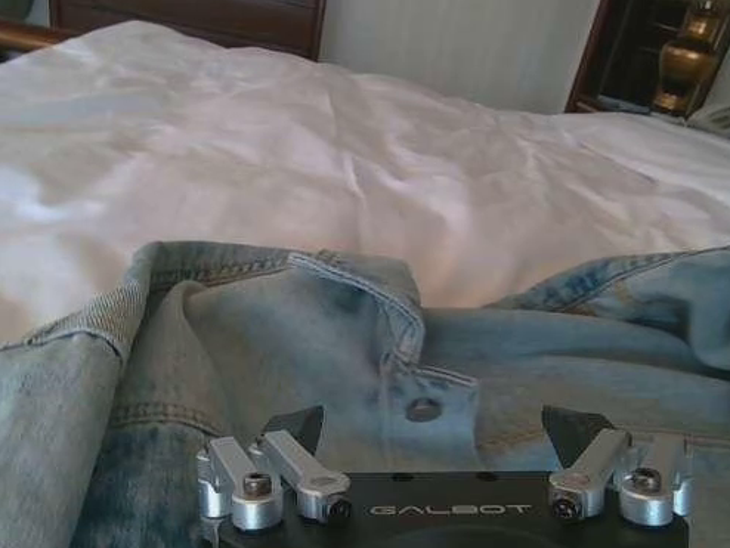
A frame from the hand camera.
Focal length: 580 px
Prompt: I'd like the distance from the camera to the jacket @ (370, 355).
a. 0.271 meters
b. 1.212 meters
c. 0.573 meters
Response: a

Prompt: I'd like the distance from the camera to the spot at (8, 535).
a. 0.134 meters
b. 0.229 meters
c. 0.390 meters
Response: a

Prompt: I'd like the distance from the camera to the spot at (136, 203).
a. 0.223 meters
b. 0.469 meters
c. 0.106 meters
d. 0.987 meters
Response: b

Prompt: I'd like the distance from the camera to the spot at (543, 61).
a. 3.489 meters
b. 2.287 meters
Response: a

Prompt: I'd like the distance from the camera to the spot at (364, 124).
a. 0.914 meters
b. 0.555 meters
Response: a

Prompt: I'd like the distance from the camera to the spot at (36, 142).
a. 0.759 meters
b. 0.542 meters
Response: b

